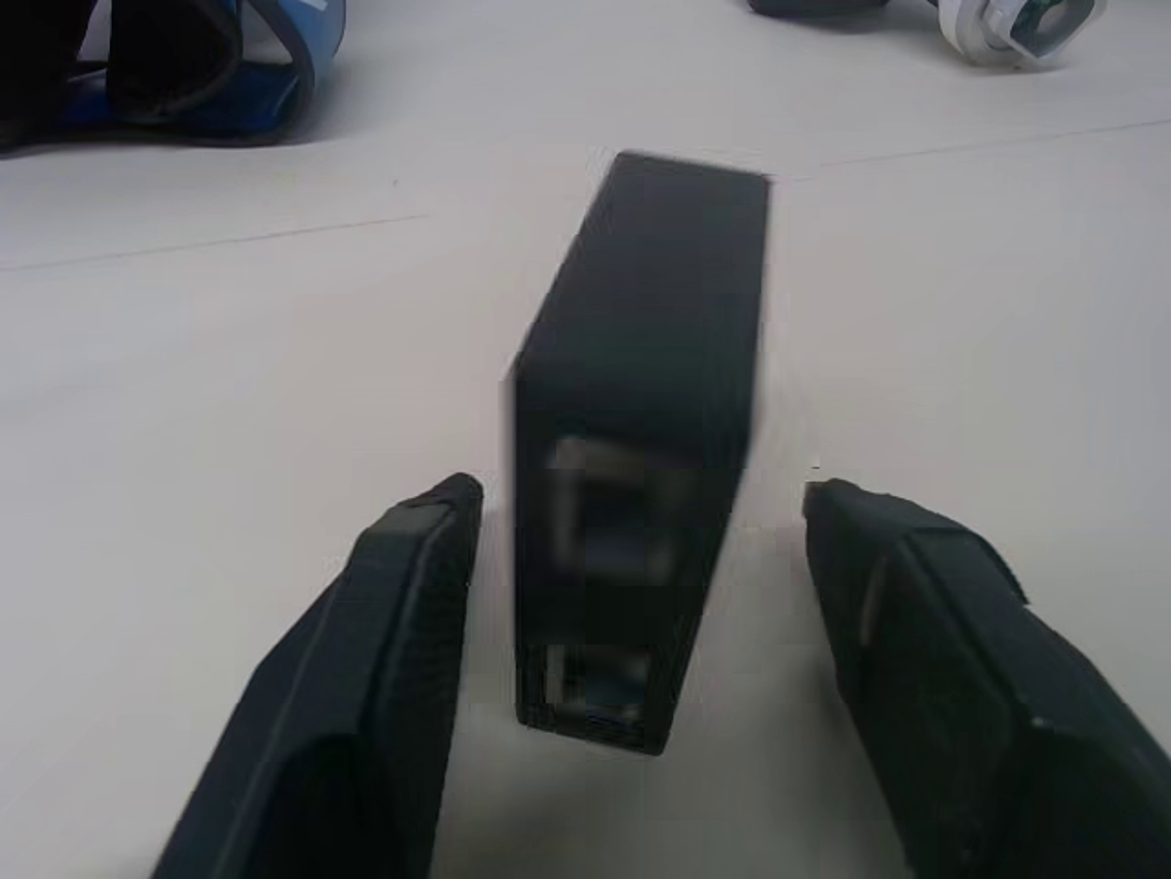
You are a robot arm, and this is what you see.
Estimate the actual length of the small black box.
Approximately 7.6 cm.

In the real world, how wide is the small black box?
Approximately 2.1 cm.

